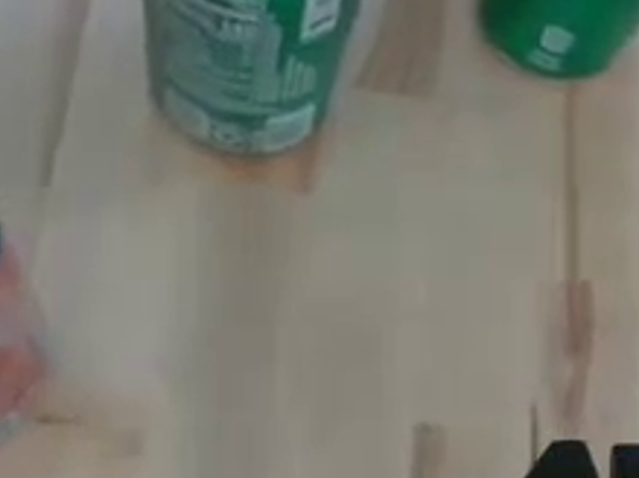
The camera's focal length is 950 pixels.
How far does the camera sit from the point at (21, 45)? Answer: Maybe 36.7 cm.
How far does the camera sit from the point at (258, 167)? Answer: 36.1 cm from the camera.
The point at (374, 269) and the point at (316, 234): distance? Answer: 2.4 cm or so.
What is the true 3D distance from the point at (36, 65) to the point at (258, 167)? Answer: About 8.2 cm, straight-line.
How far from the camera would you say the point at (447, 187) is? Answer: That's 36.8 cm.
